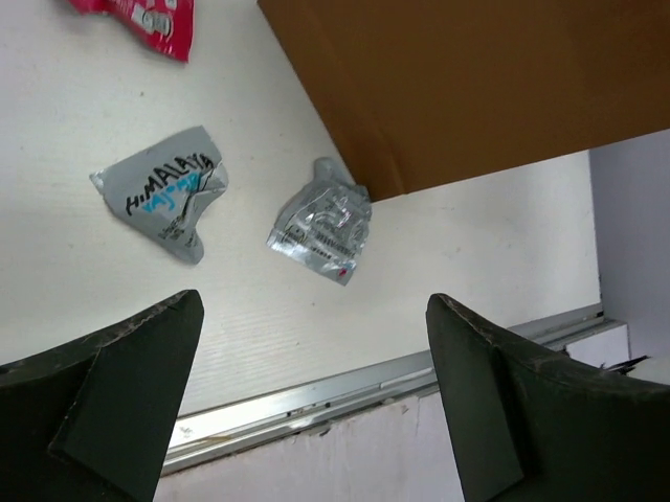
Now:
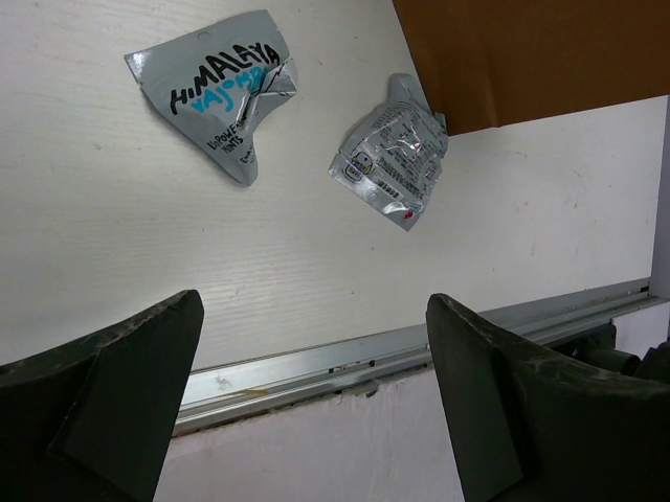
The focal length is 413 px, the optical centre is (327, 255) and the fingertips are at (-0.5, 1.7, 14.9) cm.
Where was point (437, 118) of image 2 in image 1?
[357, 190]
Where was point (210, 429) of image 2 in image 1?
[176, 473]
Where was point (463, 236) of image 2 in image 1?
[398, 285]
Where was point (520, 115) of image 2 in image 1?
[427, 183]
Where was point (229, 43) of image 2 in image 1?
[172, 156]
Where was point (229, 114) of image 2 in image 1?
[171, 212]
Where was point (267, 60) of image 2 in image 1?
[202, 166]
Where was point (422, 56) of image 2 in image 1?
[341, 142]
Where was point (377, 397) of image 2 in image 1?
[330, 436]
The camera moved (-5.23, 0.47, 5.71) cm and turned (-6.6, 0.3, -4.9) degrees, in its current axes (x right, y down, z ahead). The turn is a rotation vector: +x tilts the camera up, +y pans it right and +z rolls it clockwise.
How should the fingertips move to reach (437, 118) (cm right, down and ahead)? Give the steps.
Match in image 1: (357, 190)
Lens distortion: small
With the camera's turn undone = (357, 190) rotated by (6.6, -0.3, 4.9) degrees = (363, 143)
Shift in x = 363 - 437 = -74 px
Pixels from centre = 363 - 327 = 36 px
Depth = (focal length * move right - pixels from centre * move ahead) / shift = (413 * (-5.23) - 36 * 5.71) / (-74) = (-2159.99 - 205.56) / (-74) = -2365.55 / (-74) = 32.0 cm
Right of the camera = (x - centre x) * depth / focal length = (437 - 327) * 32.0 / 413 = 8.5 cm
Down from the camera = (y - centre y) * depth / focal length = (118 - 255) * 32.0 / 413 = -10.6 cm
Offset = (right, down, depth) - fingertips = (8.5, -10.6, 32.0) - (-0.5, 1.7, 14.9) = (9.0, -12.3, 17.1) cm
Between the fingers? no
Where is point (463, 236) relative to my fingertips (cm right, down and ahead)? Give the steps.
Match in image 1: (398, 285)
Lens distortion: small
With the camera's turn undone = (398, 285) rotated by (6.6, -0.3, 4.9) degrees = (395, 243)
Shift in x = 395 - 463 = -68 px
Pixels from centre = 395 - 327 = 68 px
Depth = (focal length * move right - pixels from centre * move ahead) / shift = (413 * (-5.23) - 68 * 5.71) / (-68) = (-2159.99 - 388.28) / (-68) = -2548.27 / (-68) = 37.5 cm
Right of the camera = (x - centre x) * depth / focal length = (463 - 327) * 37.5 / 413 = 12.3 cm
Down from the camera = (y - centre y) * depth / focal length = (236 - 255) * 37.5 / 413 = -1.7 cm
Offset = (right, down, depth) - fingertips = (12.3, -1.7, 37.5) - (-0.5, 1.7, 14.9) = (12.8, -3.4, 22.6) cm
Between the fingers? no
